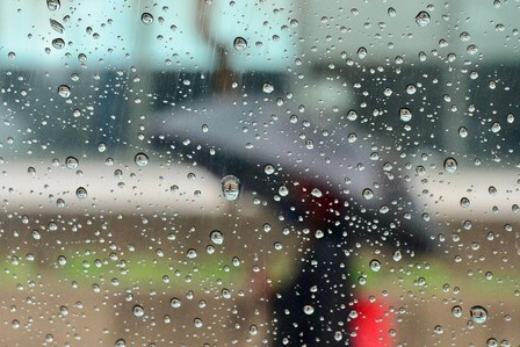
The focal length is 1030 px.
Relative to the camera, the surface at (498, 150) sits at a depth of 11.4 ft.
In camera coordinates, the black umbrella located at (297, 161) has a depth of 11.3 ft.
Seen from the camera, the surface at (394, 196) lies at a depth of 11.3 ft.
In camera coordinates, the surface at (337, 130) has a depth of 11.3 ft.
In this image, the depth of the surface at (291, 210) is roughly 11.3 ft.
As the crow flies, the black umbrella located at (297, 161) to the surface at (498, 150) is 2.2 ft.
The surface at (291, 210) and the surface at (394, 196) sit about 1.1 ft from each other.
